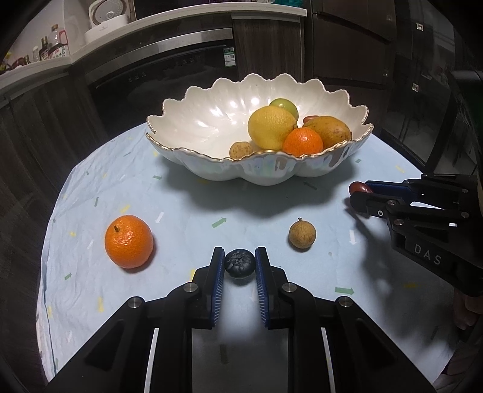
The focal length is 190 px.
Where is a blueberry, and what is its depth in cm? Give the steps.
Location: (239, 262)
Edge pixels: (240, 248), (240, 278)
Size in the image = 278 - 248 = 30 px
Actual size ~ 2.1 cm
Distance = focal length * actual size / size in the image = 190 * 2.1 / 30 = 13.3 cm
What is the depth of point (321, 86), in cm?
24.4
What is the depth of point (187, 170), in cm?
22.4
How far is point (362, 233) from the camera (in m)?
0.141
